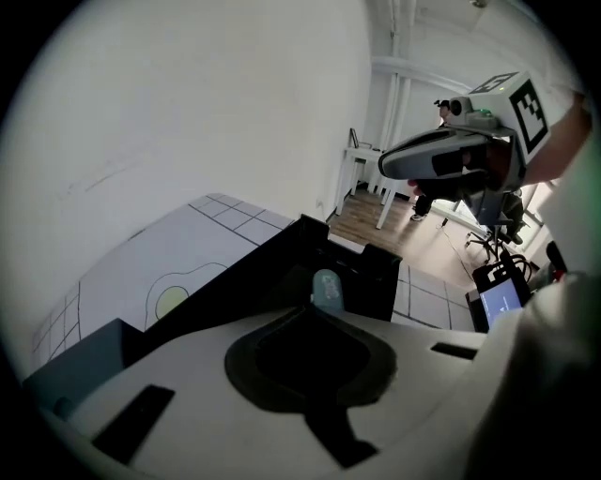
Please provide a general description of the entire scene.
The photo is a wide-angle view from a gripper-mounted camera in a bright room with white walls and a wooden floor. In the foreground, a dark container stands on a white surface marked with black lines, with a small grey-blue object near the centre. On the right, a hand holds a device bearing a black-and-white square marker, and a white table and another person can be seen in the background.

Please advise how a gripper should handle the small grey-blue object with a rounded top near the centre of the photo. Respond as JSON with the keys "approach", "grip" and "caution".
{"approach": "Move in slowly and align the gripper with the rounded object before closing.", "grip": "Close gently on opposite sides, using only enough force to hold it securely.", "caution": "Avoid striking the dark walls beside the object."}

Are the camera and the box at pixel 362,277 less than 0.3 m apart?
Yep

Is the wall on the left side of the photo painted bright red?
No, the wall on the left is white.

How far is pixel 332,232 from the box at pixel 362,277, in m? Leave out the unit.
1.205

